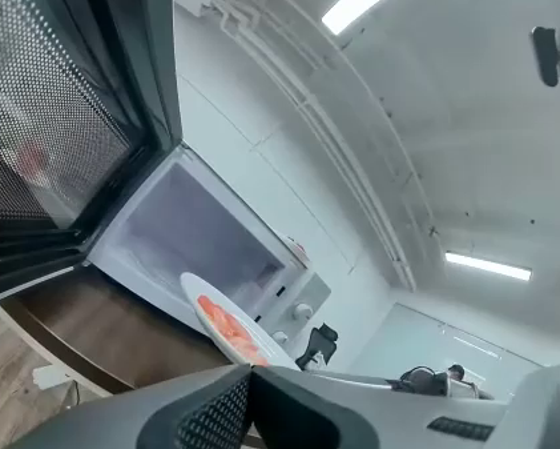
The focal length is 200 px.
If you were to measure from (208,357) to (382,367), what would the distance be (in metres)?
3.96

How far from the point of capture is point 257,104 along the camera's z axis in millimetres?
2456

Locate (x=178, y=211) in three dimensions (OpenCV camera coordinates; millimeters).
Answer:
(-279, -44, 522)

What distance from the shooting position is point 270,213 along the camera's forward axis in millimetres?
2603

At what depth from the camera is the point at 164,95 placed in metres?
0.15

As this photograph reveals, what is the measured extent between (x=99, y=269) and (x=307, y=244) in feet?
9.02

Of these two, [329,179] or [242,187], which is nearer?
[242,187]

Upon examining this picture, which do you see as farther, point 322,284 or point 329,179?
point 329,179

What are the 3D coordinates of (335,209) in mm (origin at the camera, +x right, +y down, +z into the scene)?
(860, -236, 3112)

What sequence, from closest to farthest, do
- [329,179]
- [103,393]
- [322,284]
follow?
[103,393] → [322,284] → [329,179]

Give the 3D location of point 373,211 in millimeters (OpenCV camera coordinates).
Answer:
(1354, -218, 2869)

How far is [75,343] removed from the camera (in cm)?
11.3

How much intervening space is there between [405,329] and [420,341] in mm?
383

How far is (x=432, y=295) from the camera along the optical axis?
331.9 centimetres

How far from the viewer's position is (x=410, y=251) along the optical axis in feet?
11.49

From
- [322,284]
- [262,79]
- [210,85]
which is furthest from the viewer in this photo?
[262,79]

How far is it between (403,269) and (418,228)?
77.6cm

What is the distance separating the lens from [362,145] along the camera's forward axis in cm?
283.3

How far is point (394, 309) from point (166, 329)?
4439mm

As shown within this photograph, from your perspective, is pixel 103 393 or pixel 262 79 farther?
pixel 262 79

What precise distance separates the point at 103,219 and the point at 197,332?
0.28m

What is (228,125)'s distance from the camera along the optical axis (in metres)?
2.30

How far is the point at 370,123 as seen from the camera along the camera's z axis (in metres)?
2.59
